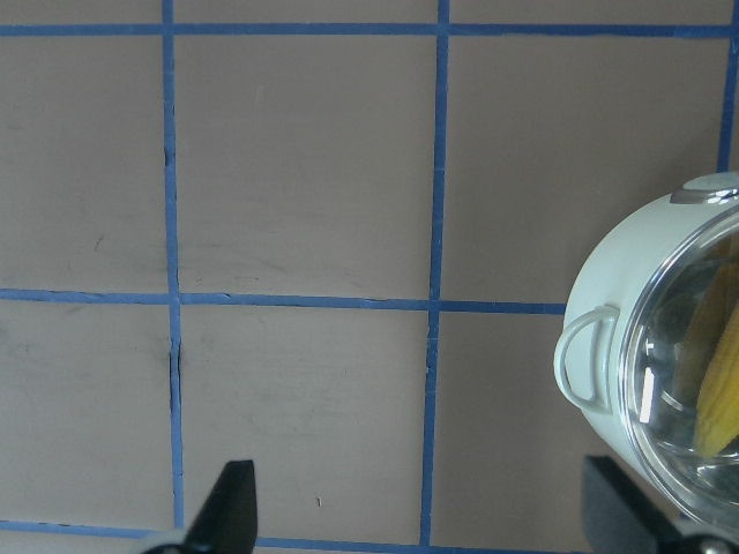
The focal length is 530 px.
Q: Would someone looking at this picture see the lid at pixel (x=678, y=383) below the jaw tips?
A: No.
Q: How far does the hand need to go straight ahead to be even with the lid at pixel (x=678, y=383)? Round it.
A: 27 cm.
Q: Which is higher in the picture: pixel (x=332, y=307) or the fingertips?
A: In the picture, pixel (x=332, y=307) appears higher than the fingertips.
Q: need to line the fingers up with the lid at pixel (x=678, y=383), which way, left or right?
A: Right, that's it.
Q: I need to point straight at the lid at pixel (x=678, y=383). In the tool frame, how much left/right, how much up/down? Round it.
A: You'd move 24 cm to the right and 6 cm down.
